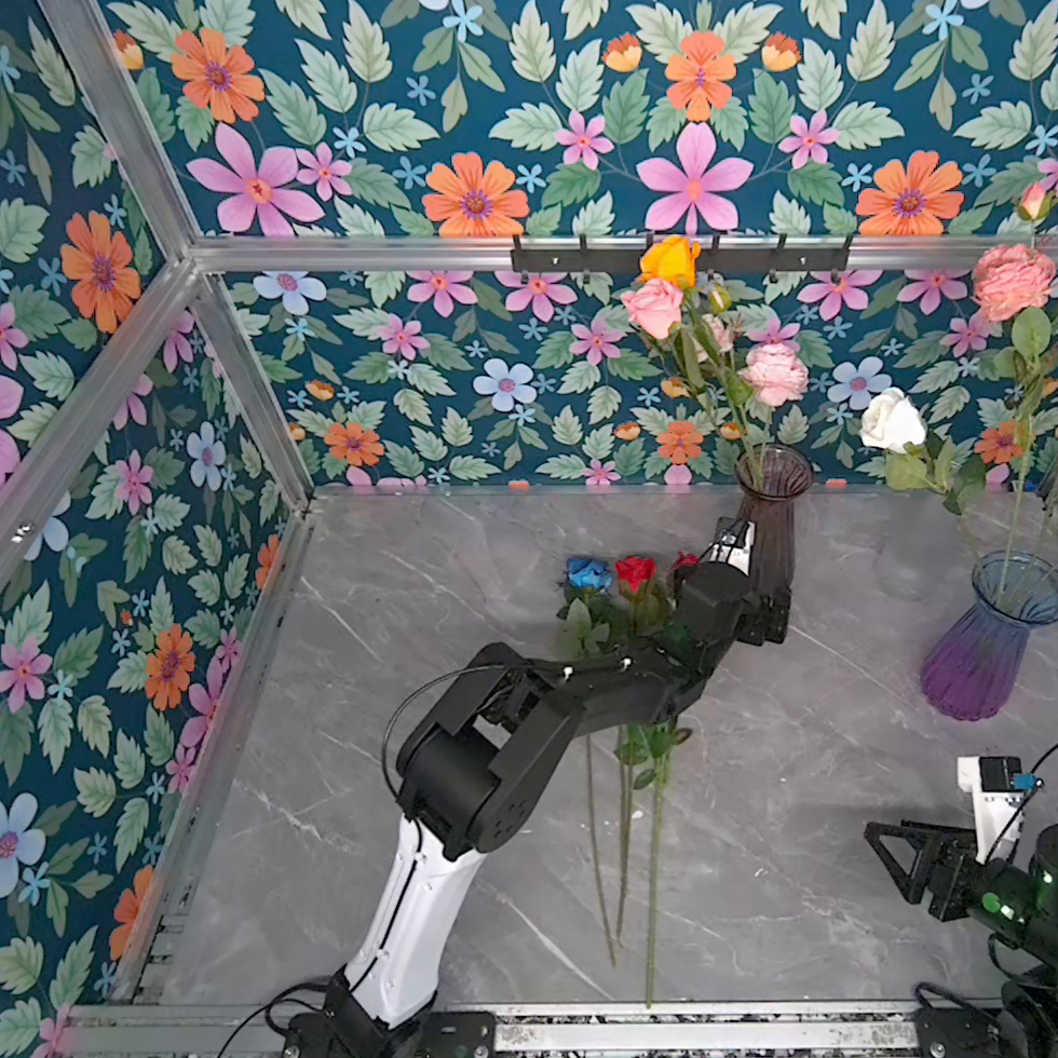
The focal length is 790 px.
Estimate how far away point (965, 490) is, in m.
0.795
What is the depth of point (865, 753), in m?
0.951
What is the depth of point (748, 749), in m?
0.956
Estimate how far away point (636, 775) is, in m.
0.930
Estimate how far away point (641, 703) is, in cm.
70.5
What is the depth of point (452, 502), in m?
1.214
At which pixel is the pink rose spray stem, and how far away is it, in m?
(658, 310), 0.804 m
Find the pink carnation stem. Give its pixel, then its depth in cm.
(1017, 287), 75.8 cm
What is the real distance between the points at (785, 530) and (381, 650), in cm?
55.3
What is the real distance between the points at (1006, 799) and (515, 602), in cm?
64.5
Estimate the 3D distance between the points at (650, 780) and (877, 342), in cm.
64.7
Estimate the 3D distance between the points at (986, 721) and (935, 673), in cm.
8.5
